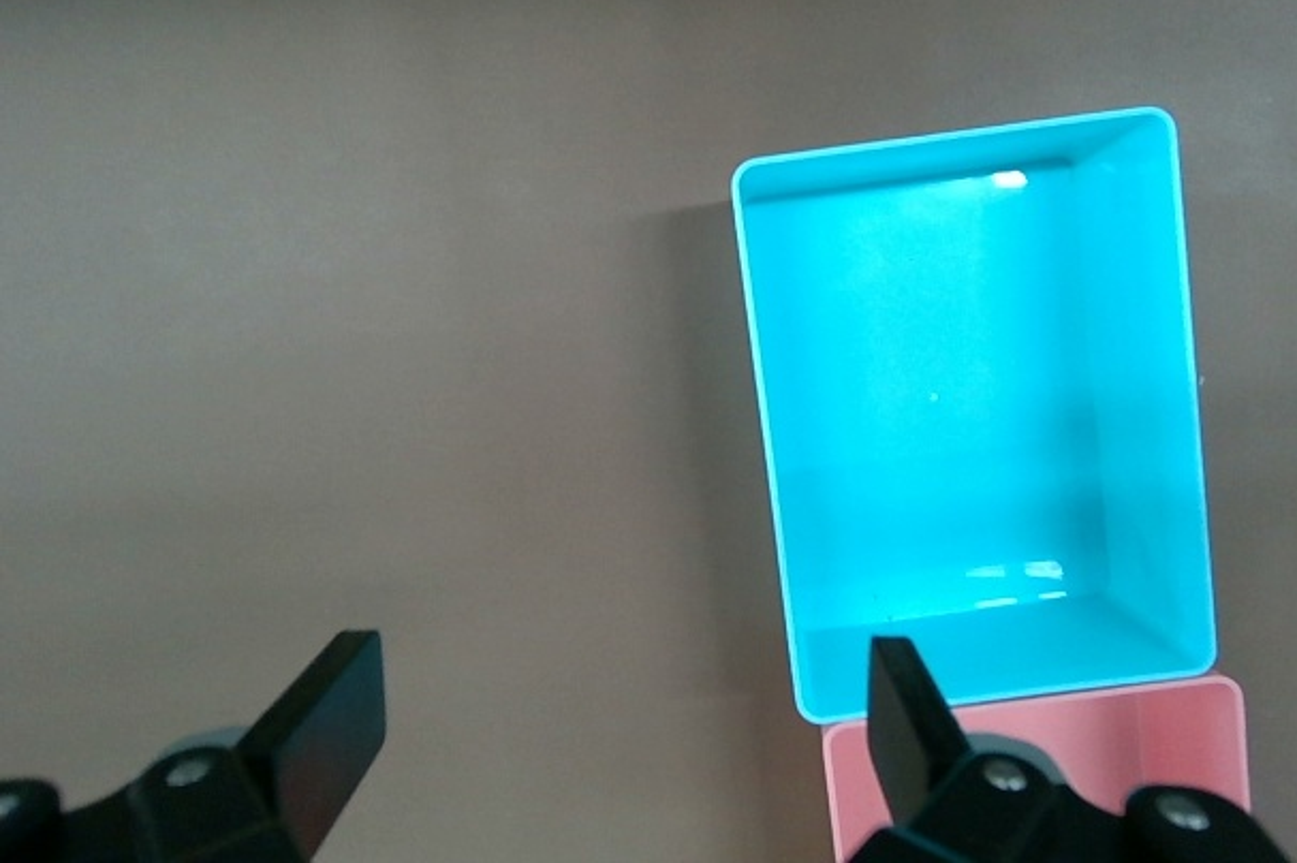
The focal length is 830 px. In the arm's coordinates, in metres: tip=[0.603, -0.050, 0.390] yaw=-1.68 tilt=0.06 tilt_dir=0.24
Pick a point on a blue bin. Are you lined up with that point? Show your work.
Blue bin: at (966, 297)
Where the gripper would land: (680, 410)
Gap right in the image: about 0.190 m
Gap up in the image: about 0.073 m
Image right, in the arm's axes = (cos(yaw), sin(yaw)) = (cos(-1.68), sin(-1.68)) = (-0.109, -0.994)
Image up, in the arm's axes = (-sin(yaw), cos(yaw)) = (0.994, -0.109)
Move = gap right * image right + gap up * image up = 0.190 * (-0.109, -0.994) + 0.073 * (0.994, -0.109) = (0.052, -0.197) m
Target = tip + move = (0.603, -0.050) + (0.052, -0.197) = (0.655, -0.247) m
Length of the move = sqrt(0.052^2 + (-0.197)^2) = 0.204 m
Lined up (within 0.02 m)? 0.204 >= 0.02, so no
